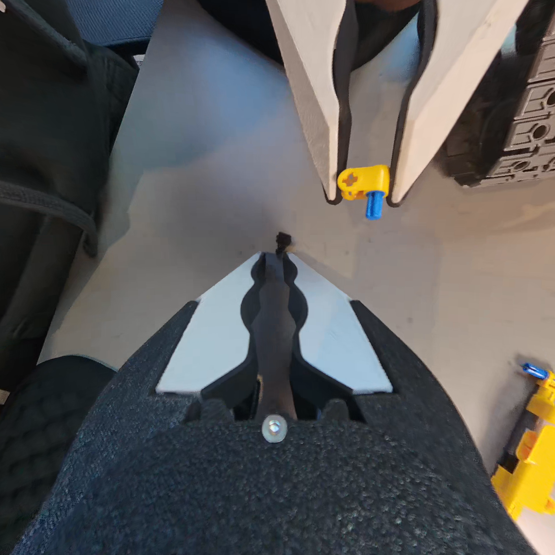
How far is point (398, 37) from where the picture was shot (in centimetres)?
16.1

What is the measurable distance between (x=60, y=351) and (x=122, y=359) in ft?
0.183

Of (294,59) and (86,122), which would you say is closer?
(294,59)

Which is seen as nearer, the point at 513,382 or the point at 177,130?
the point at 513,382

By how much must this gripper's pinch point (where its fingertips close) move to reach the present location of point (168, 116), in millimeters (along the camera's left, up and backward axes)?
(88, 117, -36)

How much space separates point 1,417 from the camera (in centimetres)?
16.1

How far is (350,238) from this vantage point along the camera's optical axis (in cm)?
15.2

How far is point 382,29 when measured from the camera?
153 millimetres

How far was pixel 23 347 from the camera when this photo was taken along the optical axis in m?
0.173

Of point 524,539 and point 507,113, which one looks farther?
point 507,113

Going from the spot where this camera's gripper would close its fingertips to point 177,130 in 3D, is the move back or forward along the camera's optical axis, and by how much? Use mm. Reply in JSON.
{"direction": "forward", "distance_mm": 33}

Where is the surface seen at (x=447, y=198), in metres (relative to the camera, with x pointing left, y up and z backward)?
(-0.105, 0.049, -0.144)

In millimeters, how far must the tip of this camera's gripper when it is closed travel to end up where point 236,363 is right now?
93

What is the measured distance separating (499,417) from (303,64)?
0.187m

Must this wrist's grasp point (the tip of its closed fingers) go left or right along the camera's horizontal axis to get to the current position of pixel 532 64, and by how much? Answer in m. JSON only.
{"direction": "right", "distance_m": 0.097}

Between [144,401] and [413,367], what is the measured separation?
7.6cm

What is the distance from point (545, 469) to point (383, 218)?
5.70 inches

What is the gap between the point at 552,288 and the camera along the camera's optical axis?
0.128 m

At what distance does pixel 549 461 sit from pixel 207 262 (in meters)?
0.210

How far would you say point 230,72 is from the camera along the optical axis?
0.183 m

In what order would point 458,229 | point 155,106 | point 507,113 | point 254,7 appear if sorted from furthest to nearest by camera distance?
point 155,106
point 254,7
point 458,229
point 507,113

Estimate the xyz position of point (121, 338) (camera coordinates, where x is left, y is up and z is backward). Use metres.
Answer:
(0.116, -0.045, -0.173)

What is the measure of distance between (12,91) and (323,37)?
7.17 inches

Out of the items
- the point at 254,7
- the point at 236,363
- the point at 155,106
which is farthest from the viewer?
the point at 155,106

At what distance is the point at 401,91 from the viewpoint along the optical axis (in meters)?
0.157

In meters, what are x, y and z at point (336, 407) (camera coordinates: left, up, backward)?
(-0.015, -0.033, -0.058)

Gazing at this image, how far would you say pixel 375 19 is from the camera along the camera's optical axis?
150 millimetres
